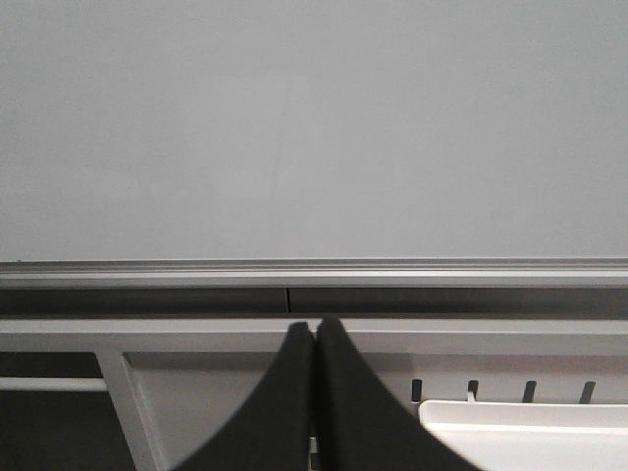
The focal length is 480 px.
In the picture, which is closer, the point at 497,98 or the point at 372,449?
the point at 372,449

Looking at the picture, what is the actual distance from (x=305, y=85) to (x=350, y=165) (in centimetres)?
5.0

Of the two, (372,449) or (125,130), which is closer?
(372,449)

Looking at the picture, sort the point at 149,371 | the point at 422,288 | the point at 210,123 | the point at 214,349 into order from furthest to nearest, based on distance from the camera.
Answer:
the point at 149,371 > the point at 214,349 > the point at 422,288 > the point at 210,123

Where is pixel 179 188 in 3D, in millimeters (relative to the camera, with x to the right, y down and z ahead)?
(-83, -22, 286)

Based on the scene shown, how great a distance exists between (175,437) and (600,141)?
14.73 inches

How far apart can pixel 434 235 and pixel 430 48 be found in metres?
0.106

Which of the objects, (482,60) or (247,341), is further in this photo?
(247,341)

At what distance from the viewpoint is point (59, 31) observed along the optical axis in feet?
0.817

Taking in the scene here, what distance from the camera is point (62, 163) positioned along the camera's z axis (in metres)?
0.283

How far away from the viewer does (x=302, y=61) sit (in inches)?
9.77

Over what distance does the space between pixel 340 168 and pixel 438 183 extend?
0.056 meters

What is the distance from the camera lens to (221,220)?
11.57 inches

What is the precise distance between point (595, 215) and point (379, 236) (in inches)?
4.80

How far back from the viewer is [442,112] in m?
0.254

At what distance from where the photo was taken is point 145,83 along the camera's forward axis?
0.849 ft

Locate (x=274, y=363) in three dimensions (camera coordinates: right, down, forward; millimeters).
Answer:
(-8, 26, 91)

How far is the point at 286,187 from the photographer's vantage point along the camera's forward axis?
281 mm

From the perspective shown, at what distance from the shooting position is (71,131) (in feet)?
0.897

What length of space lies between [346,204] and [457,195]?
6.4cm

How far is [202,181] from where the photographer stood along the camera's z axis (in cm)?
28.3

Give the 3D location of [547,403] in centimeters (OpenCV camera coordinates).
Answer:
(16.7, 13.0, 35.4)

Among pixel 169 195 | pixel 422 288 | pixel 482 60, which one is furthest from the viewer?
pixel 422 288
